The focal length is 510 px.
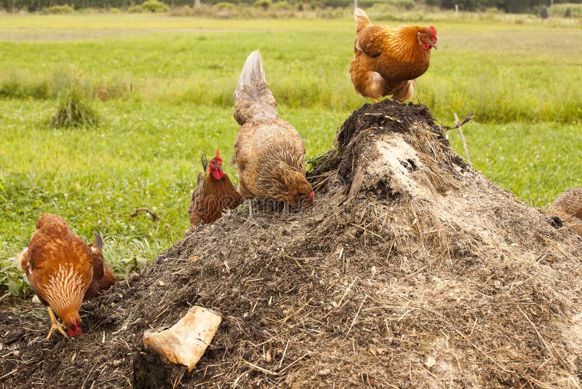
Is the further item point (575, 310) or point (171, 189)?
point (171, 189)

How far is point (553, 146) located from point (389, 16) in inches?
1009

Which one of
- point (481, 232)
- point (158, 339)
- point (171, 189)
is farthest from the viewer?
point (171, 189)

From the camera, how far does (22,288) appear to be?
448 cm

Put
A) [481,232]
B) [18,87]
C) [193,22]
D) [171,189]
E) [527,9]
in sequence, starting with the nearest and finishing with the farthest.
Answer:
[481,232] < [171,189] < [18,87] < [527,9] < [193,22]

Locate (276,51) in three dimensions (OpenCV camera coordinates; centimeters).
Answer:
(-71, -680, 2444)

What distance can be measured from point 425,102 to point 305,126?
326cm

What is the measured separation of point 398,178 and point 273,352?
4.52 ft

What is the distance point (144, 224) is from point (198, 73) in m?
12.5

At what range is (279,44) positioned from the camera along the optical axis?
88.9ft

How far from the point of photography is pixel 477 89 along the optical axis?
1187 centimetres

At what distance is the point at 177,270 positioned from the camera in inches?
138

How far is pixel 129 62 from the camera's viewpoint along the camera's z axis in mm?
21391

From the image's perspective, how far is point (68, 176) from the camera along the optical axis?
7.37 metres

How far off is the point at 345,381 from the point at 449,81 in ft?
39.5

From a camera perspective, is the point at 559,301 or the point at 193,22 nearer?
the point at 559,301

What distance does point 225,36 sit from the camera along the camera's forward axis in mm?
30594

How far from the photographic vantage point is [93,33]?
106 ft

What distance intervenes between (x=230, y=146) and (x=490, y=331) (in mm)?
7530

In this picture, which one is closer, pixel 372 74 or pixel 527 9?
pixel 372 74

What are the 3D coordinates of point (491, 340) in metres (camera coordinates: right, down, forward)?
(1.02, 0.74, 2.62)

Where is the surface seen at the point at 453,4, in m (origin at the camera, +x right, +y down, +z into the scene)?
(11.46, -13.36, 36.22)

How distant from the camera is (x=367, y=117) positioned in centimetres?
390
